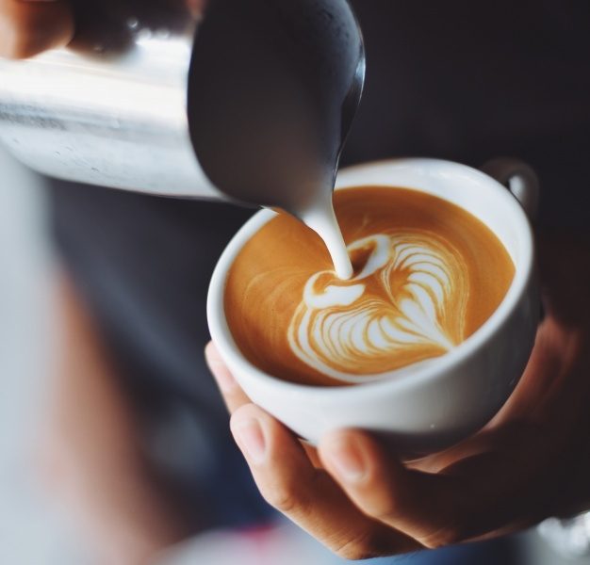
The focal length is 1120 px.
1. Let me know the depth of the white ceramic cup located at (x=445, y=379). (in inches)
13.1 in
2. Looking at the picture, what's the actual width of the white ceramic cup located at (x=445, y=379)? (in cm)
10.3 cm
